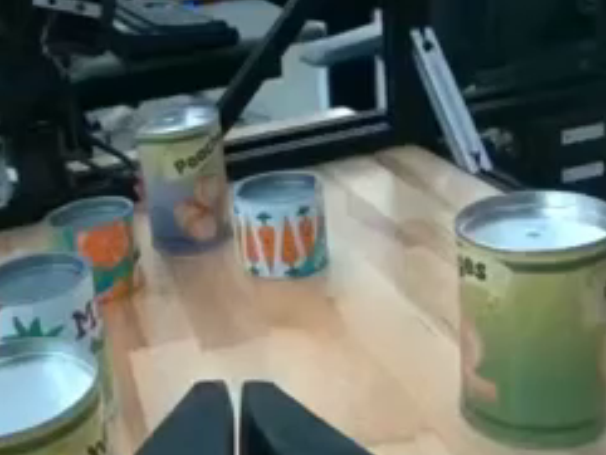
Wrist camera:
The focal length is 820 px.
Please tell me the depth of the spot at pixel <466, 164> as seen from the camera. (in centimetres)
74.8cm.
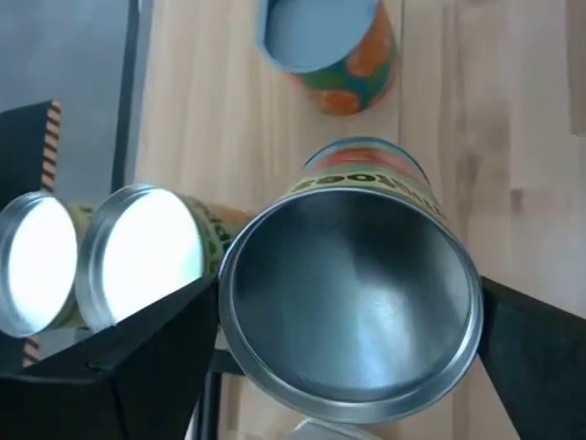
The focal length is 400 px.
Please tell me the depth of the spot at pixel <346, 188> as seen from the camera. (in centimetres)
9.3cm.
